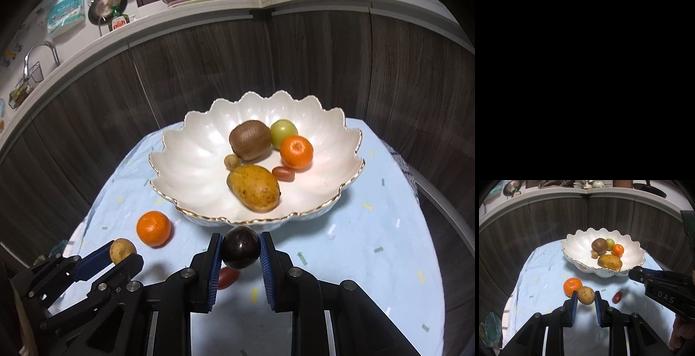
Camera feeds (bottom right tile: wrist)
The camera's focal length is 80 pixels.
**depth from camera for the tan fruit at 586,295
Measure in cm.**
The tan fruit at 586,295 sits about 10.6 cm away.

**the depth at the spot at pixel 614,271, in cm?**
Somewhere near 16.9 cm.

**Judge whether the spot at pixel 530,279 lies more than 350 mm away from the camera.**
No

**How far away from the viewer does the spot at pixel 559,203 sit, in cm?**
I'd say 37.7 cm.

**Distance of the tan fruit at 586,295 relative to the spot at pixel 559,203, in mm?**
Approximately 569 mm.

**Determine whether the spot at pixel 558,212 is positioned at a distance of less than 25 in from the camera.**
Yes

